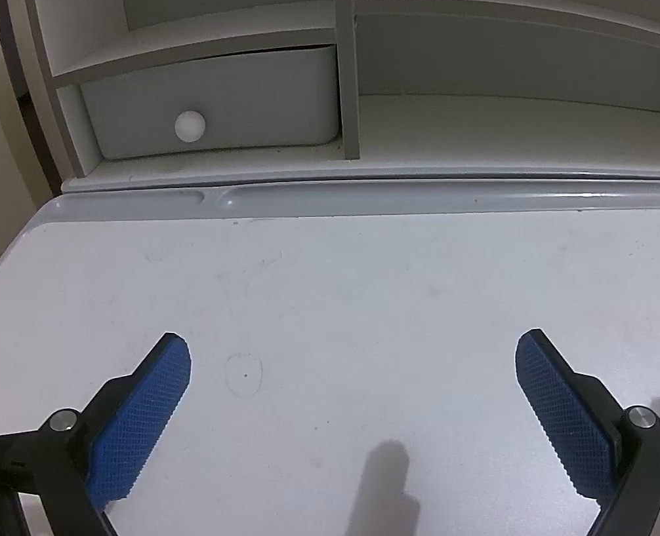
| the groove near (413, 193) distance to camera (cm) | 27.3 |
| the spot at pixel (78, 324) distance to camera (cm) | 20.2 |
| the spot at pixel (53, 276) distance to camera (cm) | 23.1 |
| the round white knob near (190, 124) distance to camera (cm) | 29.0 |
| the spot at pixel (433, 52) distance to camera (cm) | 36.7 |
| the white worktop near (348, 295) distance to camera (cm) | 21.0 |
